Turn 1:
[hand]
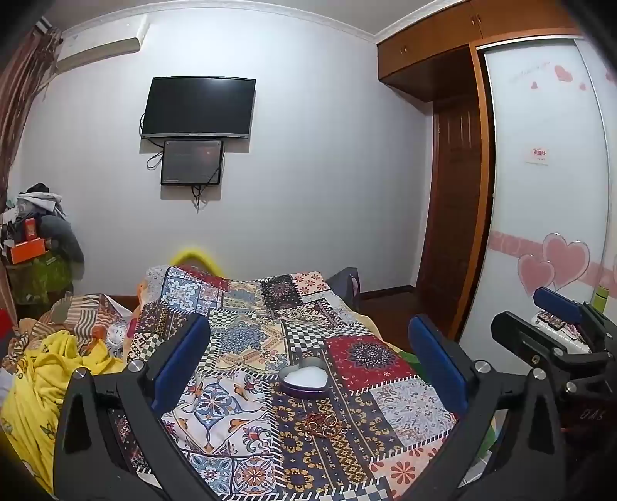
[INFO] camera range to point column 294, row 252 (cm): 175.3
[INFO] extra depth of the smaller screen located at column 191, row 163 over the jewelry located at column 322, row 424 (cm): 95.8
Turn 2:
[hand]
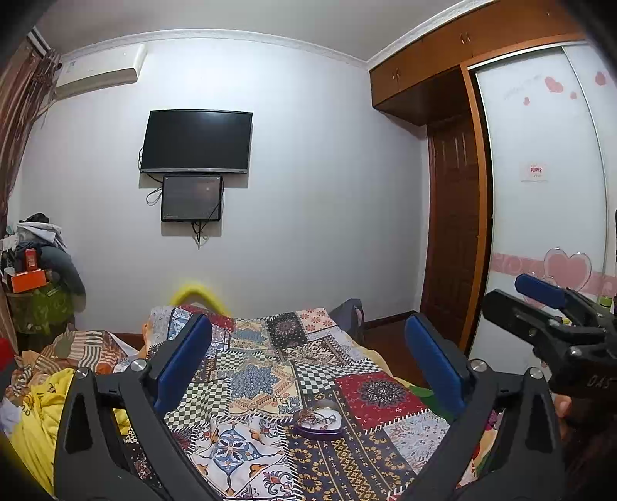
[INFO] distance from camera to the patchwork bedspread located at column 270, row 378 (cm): 52.1
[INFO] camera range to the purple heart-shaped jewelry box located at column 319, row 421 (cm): 37.2
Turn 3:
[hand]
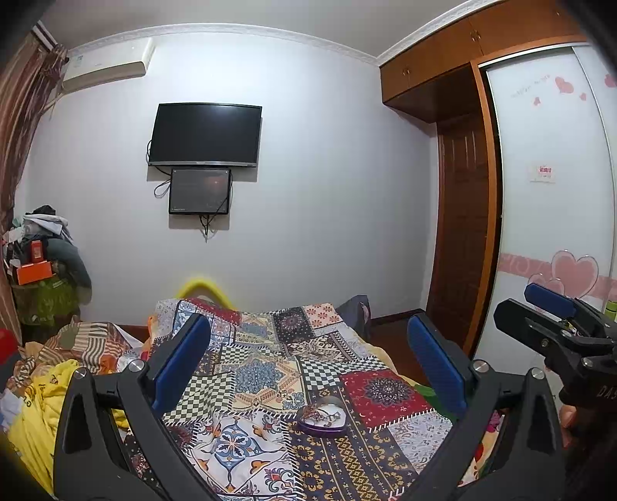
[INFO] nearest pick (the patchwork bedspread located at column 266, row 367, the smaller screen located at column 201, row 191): patchwork bedspread
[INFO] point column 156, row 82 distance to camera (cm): 111.2
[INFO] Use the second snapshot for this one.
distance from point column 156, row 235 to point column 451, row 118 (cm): 254.8
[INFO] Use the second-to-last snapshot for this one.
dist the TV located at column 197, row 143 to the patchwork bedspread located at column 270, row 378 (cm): 138.7
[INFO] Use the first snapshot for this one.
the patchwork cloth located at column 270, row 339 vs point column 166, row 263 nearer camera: patchwork cloth located at column 270, row 339
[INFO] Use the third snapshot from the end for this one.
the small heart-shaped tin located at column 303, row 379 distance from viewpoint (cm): 41.0
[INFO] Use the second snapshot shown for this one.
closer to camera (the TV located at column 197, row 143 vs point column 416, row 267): TV located at column 197, row 143
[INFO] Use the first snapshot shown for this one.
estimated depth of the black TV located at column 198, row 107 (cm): 118.3
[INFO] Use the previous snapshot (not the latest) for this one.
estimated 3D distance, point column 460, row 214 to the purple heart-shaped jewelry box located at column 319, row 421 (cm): 190.7
